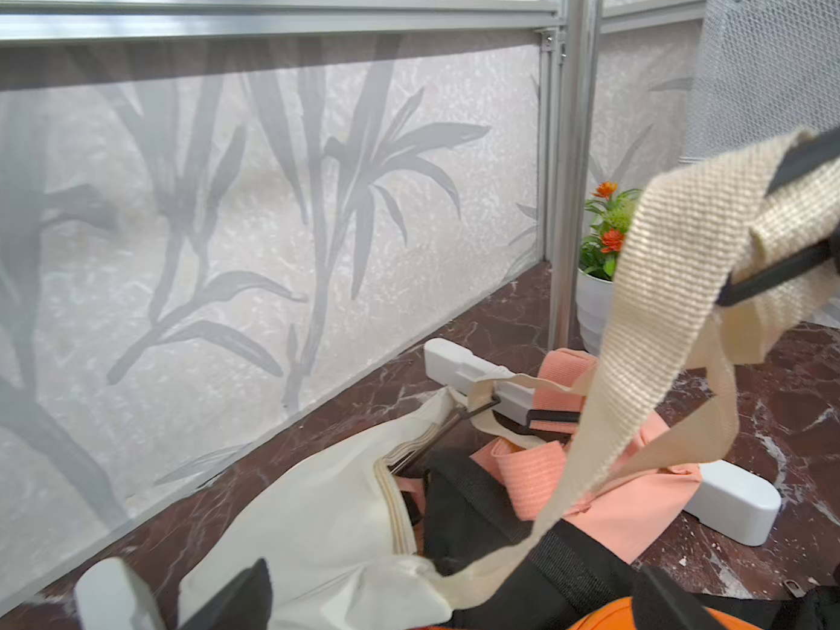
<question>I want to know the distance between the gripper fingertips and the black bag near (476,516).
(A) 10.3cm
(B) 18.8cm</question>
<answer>B</answer>
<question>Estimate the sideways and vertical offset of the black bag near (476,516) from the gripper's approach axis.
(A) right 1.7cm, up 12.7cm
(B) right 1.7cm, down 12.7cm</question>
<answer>B</answer>
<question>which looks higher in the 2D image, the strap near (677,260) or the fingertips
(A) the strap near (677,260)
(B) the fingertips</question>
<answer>A</answer>
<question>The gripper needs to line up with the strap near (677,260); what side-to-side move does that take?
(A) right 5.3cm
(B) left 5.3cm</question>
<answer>A</answer>
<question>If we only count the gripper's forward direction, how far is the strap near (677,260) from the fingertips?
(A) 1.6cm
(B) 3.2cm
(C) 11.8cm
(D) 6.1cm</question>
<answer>B</answer>
